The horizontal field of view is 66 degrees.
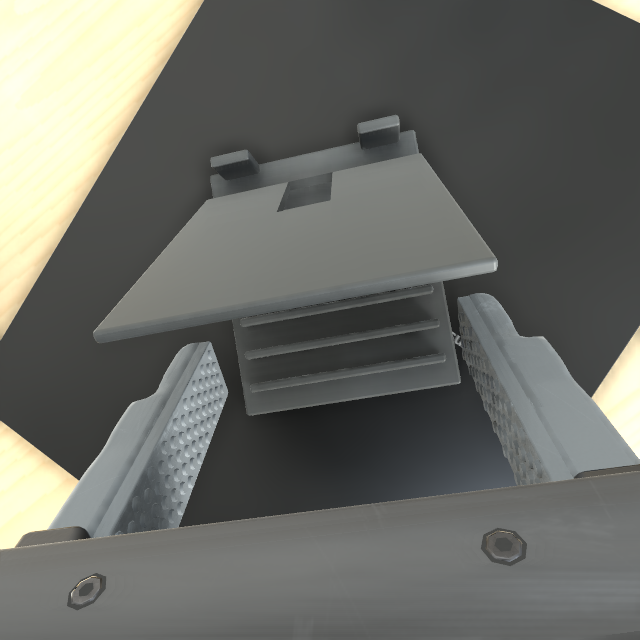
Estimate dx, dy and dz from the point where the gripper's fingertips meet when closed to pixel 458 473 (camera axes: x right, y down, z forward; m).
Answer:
(0.043, 0.045, 0.020)

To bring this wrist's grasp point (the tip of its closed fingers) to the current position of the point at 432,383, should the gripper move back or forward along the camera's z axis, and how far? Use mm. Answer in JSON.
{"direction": "forward", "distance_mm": 19}

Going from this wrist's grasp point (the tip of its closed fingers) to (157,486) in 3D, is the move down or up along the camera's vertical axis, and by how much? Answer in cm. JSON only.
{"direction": "down", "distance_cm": 2.7}

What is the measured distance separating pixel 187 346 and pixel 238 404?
0.042m

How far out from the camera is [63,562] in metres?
0.066

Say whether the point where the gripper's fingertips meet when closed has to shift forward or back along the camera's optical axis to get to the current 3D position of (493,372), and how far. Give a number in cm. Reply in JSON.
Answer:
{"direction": "back", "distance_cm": 4.4}

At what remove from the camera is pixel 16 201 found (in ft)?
0.716

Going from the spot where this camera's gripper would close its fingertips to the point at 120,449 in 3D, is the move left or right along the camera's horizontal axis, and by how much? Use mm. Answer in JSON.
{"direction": "left", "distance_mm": 49}

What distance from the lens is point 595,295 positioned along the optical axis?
0.168 metres

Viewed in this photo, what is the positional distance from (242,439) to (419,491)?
67 millimetres

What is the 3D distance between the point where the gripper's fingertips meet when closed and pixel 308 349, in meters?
0.028

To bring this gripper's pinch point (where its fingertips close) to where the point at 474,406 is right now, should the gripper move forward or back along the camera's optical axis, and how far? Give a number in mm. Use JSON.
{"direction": "forward", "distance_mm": 20}

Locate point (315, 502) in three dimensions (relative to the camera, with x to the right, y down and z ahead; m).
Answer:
(-0.002, 0.066, 0.179)

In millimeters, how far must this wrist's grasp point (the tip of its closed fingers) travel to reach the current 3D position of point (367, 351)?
26

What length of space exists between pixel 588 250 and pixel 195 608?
6.48 inches

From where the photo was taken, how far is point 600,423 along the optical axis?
0.085 metres

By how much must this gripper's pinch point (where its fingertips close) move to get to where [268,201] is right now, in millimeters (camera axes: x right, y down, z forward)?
(-21, -46, 3)

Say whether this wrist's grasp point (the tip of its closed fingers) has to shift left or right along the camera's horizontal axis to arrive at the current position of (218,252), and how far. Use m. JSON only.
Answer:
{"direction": "left", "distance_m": 0.030}

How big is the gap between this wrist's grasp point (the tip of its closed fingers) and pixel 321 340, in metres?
0.022

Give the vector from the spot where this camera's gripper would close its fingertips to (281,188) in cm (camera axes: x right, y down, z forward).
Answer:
(-1.8, -5.3, 1.5)
